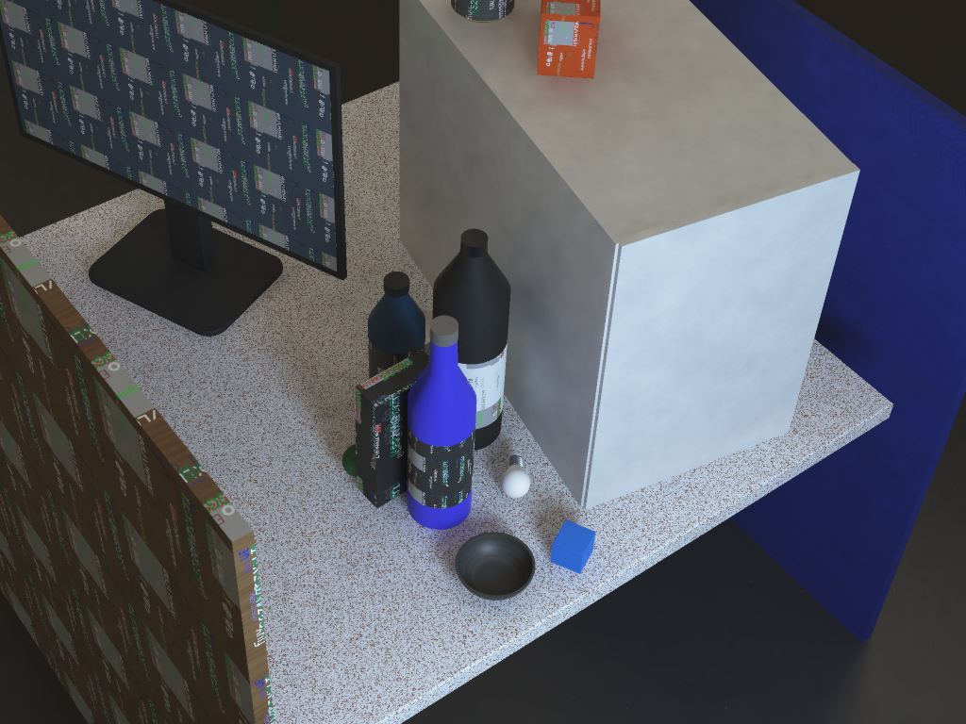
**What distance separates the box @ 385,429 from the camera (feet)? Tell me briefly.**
5.8 feet.

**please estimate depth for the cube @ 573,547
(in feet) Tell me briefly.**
Close to 5.9 feet.

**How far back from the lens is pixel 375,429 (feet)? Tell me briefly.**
Close to 5.8 feet.

